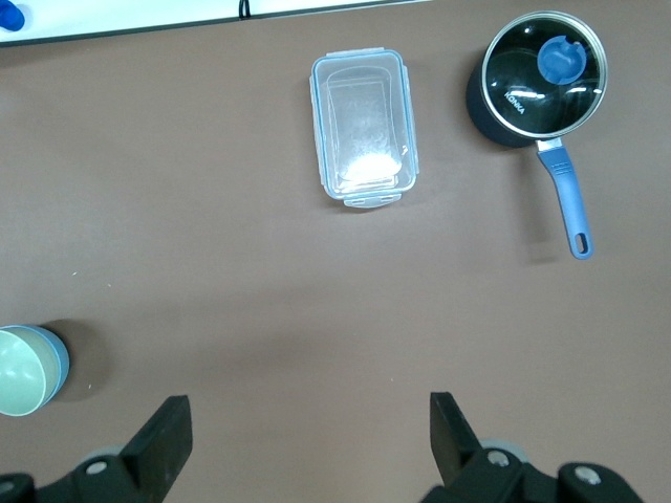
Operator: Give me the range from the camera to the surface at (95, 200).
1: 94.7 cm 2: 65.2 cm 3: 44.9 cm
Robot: 2
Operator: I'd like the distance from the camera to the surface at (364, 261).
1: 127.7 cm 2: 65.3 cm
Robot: 2
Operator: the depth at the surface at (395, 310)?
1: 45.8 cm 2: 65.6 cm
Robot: 2
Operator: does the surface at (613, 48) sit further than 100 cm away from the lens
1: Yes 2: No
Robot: 2
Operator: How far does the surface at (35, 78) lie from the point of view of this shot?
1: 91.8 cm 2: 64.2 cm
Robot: 2
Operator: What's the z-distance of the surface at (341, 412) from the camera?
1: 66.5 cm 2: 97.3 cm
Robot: 1
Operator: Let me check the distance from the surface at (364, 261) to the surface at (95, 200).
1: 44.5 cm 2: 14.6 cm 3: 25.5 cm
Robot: 1
